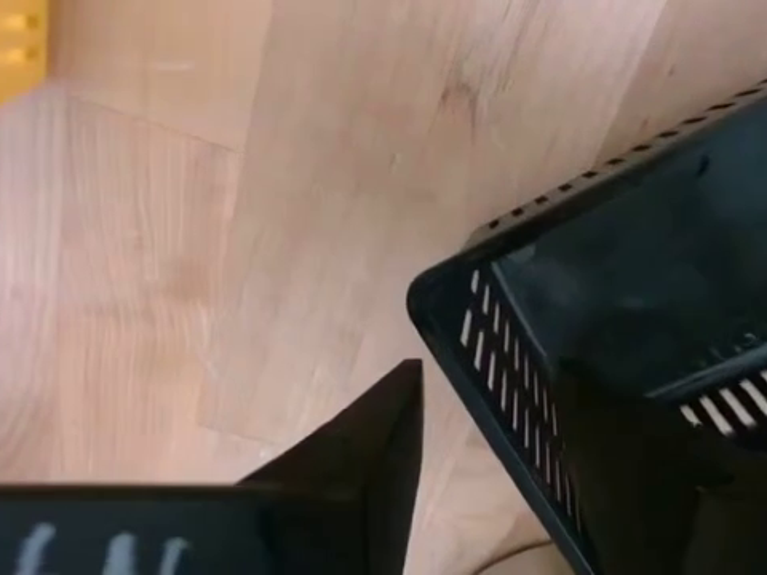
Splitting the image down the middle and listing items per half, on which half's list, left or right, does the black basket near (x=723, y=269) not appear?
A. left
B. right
A. left
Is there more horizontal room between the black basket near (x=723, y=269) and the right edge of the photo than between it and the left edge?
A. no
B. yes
A. no
